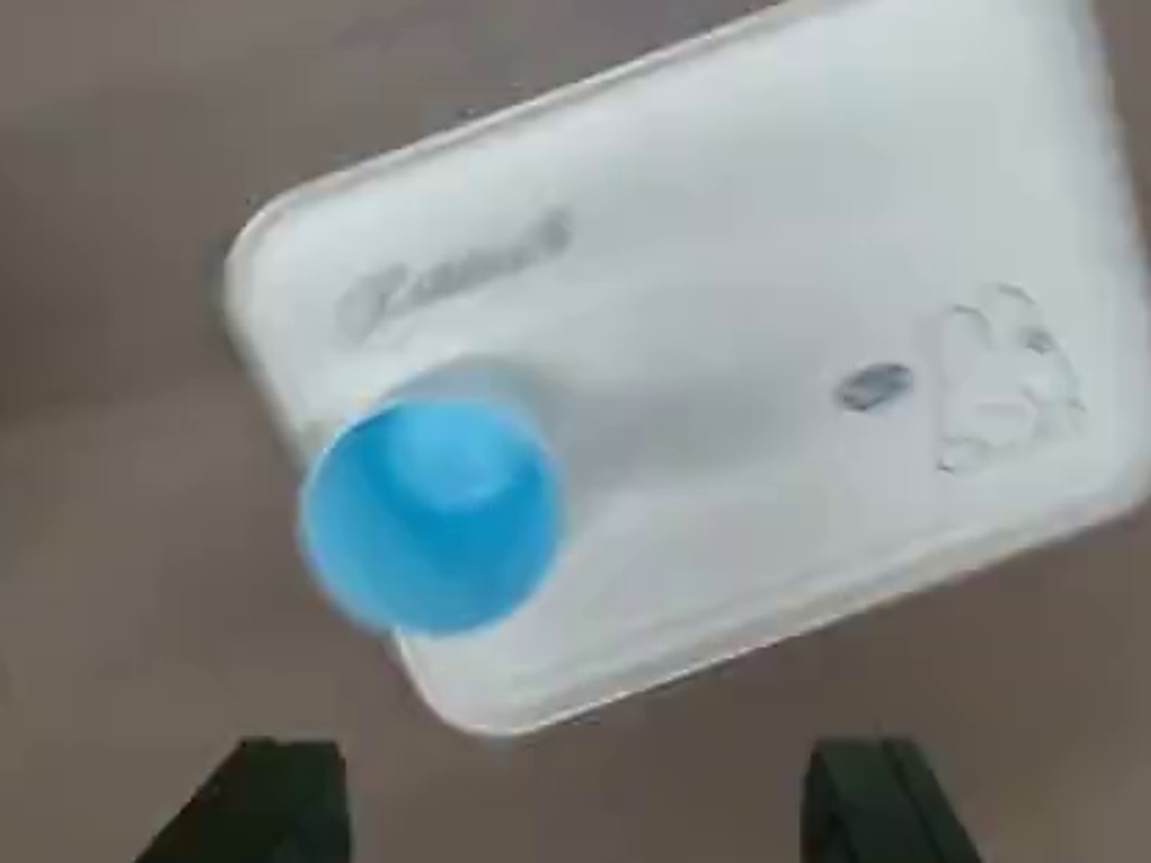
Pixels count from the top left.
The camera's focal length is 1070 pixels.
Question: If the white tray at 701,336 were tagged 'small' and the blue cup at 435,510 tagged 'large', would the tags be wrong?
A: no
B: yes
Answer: B: yes

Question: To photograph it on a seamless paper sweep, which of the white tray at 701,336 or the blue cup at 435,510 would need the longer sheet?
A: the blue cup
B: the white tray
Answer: B: the white tray

